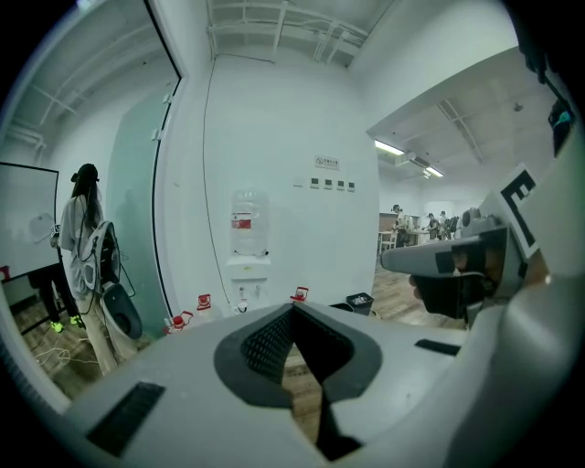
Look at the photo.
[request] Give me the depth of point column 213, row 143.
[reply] About 92.5 cm.
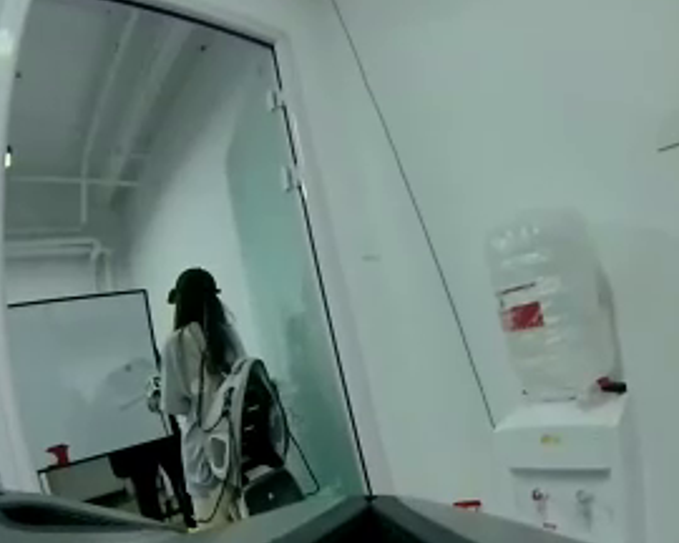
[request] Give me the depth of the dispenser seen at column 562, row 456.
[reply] About 69.1 cm.
